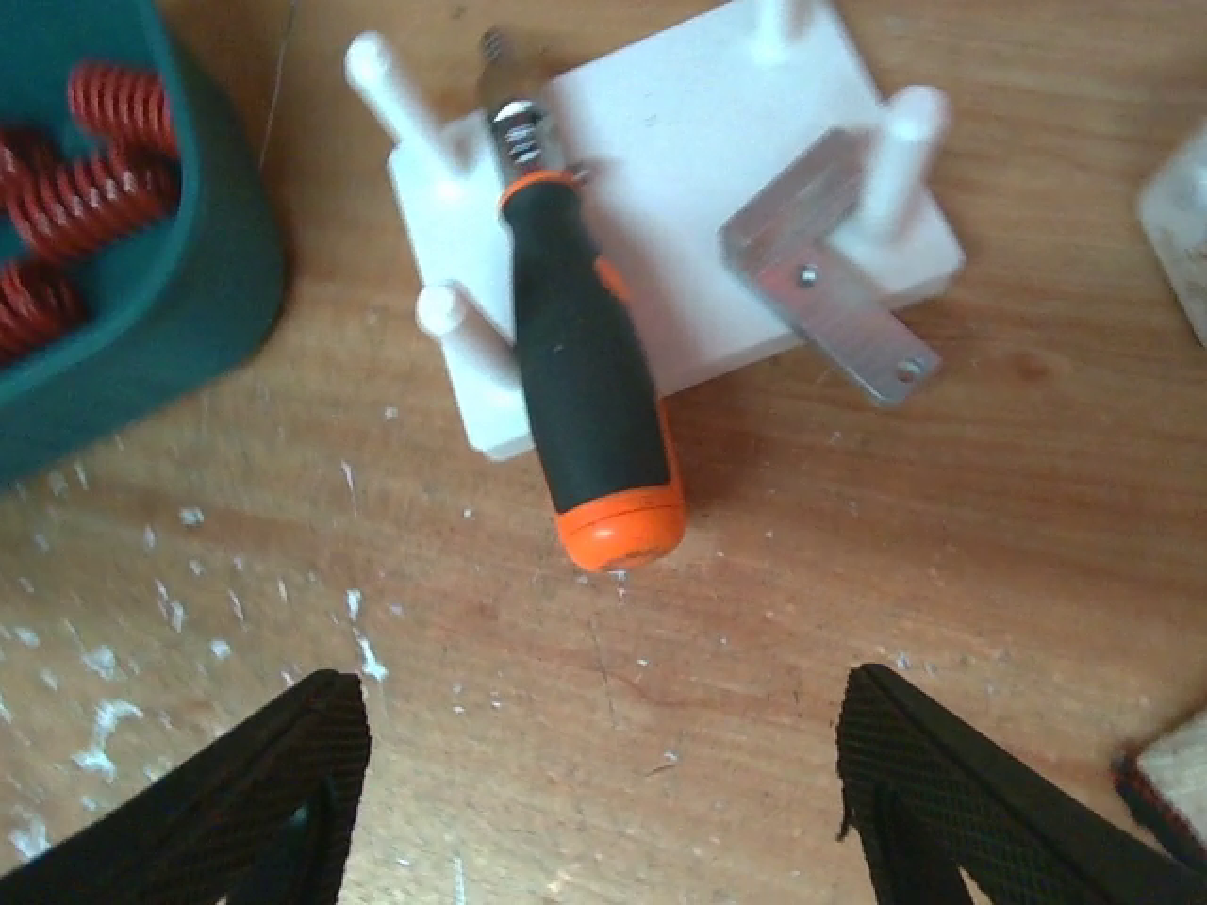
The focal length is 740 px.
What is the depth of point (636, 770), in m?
0.216
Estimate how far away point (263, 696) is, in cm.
24.3
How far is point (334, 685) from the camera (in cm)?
8.7
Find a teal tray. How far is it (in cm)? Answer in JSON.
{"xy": [185, 293], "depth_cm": 21.7}
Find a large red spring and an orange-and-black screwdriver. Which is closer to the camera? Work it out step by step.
Large red spring: pixel (115, 102), depth ~ 27.4 cm
Orange-and-black screwdriver: pixel (596, 415), depth ~ 18.7 cm
Depths: 18.7 < 27.4
Closer: orange-and-black screwdriver
